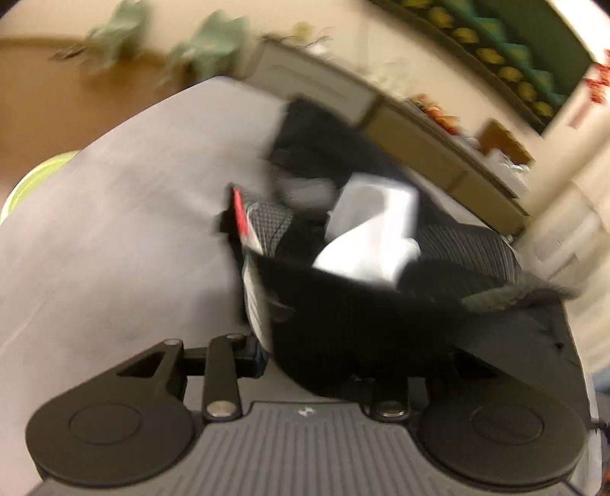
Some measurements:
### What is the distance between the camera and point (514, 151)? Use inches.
56.2 inches.

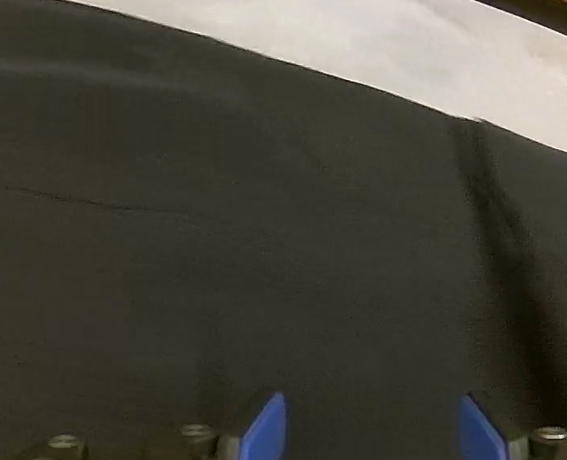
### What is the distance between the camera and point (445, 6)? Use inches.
16.8 inches.

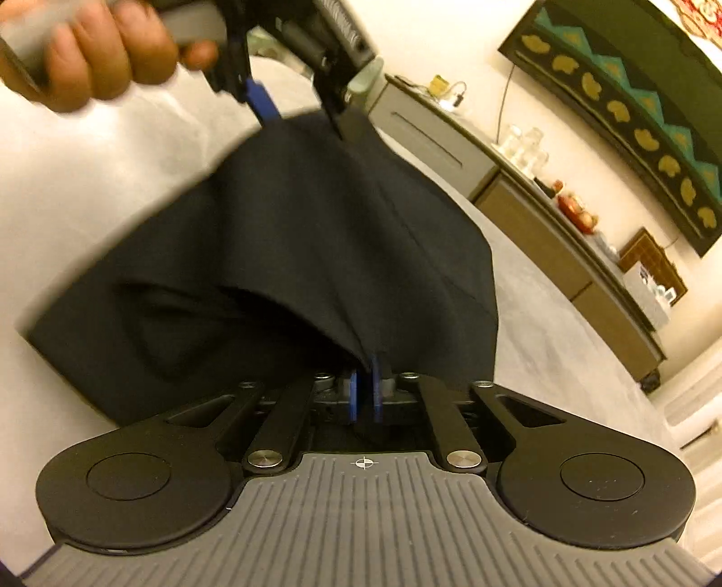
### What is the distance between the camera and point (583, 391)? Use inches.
13.6 inches.

